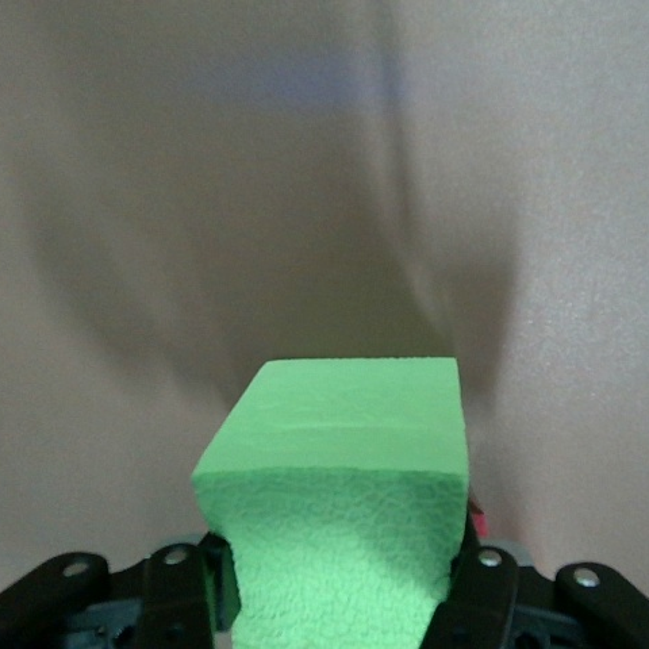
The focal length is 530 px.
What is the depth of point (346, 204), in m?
0.146
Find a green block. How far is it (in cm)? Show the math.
Position in the image: (330, 479)
Edge pixels: (199, 503), (465, 503)
Span in the image = 465 - 199 = 266 px
Real span ≈ 5.7 cm
Distance from the camera = focal length · real span / span in the image = 530 · 5.7 / 266 = 11.4 cm
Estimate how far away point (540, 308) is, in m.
0.152
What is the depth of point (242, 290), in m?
0.159
